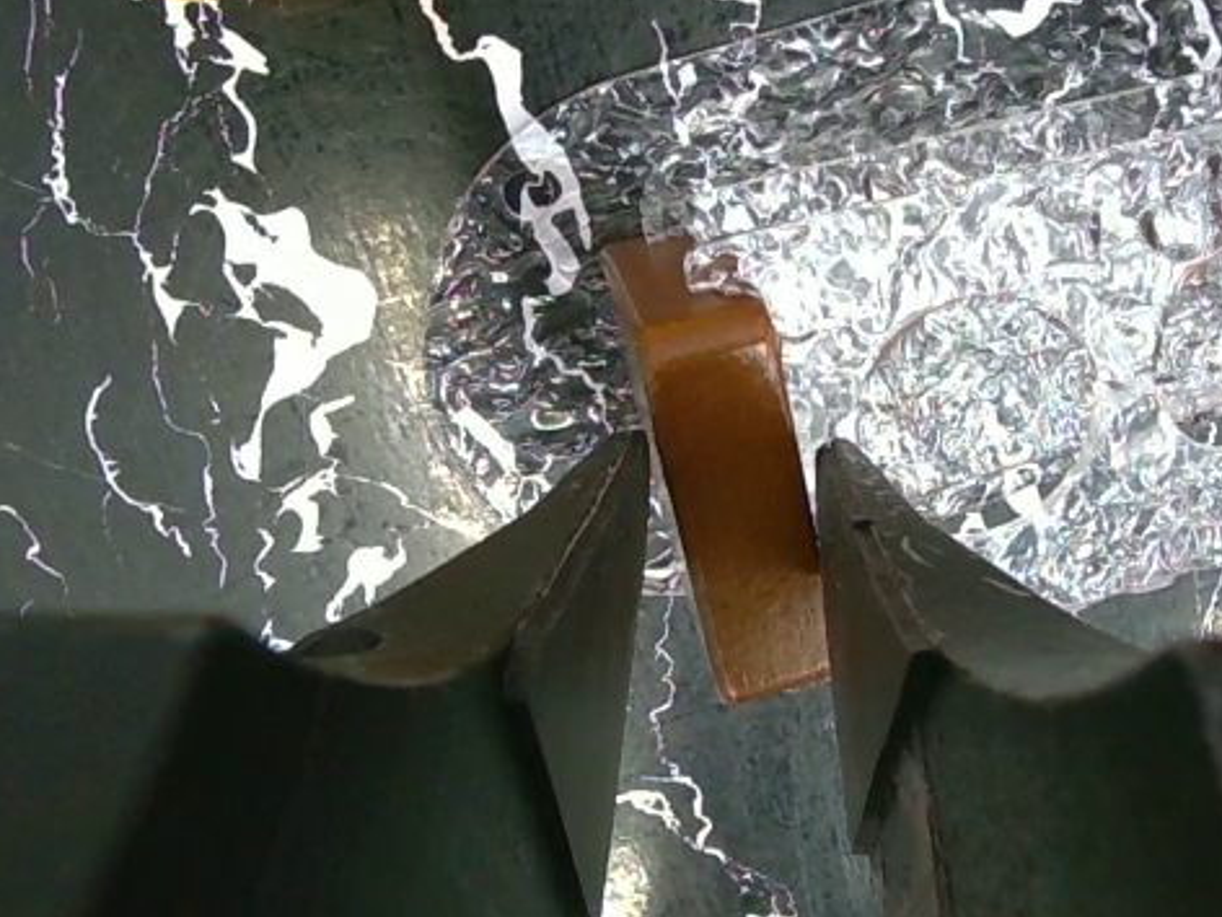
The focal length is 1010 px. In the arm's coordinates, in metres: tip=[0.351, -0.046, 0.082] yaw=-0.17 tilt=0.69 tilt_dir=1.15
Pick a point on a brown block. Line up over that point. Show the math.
Brown block: pixel (705, 363)
Spot straight below the gripper: (728, 458)
Error right in the image ≈ -0.005 m
Error up in the image ≈ 0.016 m
Image right, in the arm's axes = (cos(yaw), sin(yaw)) = (cos(-0.17), sin(-0.17)) = (0.986, -0.169)
Image up, in the arm's axes = (-sin(yaw), cos(yaw)) = (0.169, 0.986)
Move = error right × image right + error up × image up = -0.005 × (0.986, -0.169) + 0.016 × (0.169, 0.986) = (-0.002, 0.017) m
Goal = tip + move = (0.351, -0.046) + (-0.002, 0.017) = (0.349, -0.029) m
Distance to move = √((-0.002)² + 0.017²) = 0.017 m
Lined up to begin with (within 0.02 m)? 0.017 < 0.02, so yes
